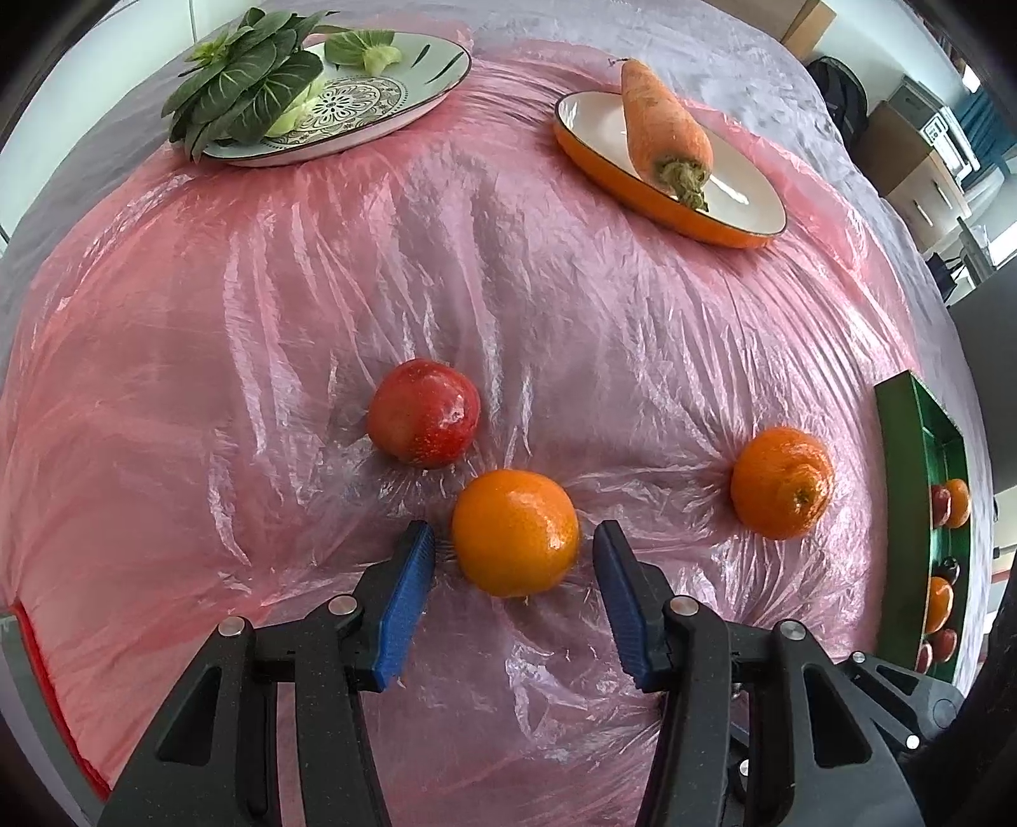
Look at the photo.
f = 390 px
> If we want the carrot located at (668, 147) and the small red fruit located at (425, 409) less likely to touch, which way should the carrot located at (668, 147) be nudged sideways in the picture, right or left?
right
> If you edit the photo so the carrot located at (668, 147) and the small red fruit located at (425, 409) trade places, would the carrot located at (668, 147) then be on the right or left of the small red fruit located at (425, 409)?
left
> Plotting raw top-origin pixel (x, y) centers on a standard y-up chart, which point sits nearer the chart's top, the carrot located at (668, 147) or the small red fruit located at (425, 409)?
the small red fruit
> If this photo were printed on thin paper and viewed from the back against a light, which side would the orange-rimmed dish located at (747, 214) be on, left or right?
left
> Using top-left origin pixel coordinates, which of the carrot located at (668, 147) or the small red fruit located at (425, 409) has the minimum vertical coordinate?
the carrot
